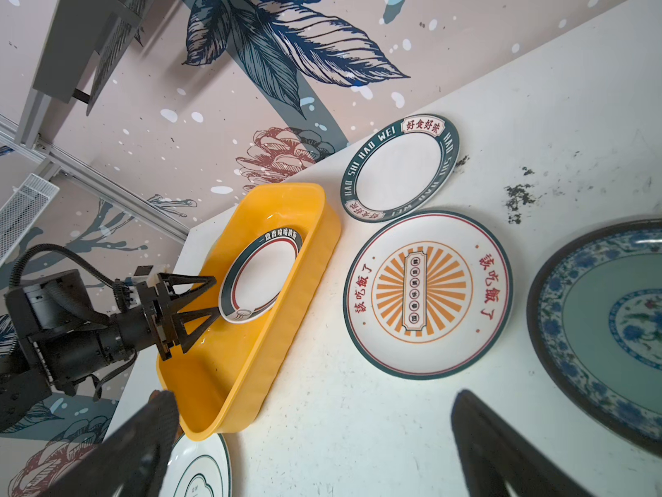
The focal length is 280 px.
1. Estimate how far the surface at (x=646, y=62) lies from the surface at (x=372, y=147) in the physical scene.
302mm
2. Distance of the surface at (x=337, y=220) from the lens?
416mm
3. distance camera the surface at (x=372, y=147)
470mm
